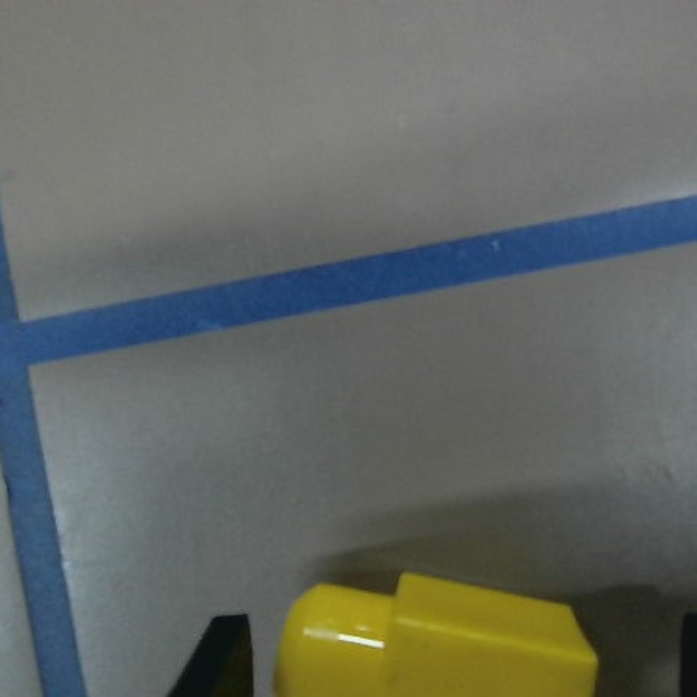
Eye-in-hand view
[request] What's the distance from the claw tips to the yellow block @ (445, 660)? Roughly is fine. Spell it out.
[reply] Four centimetres
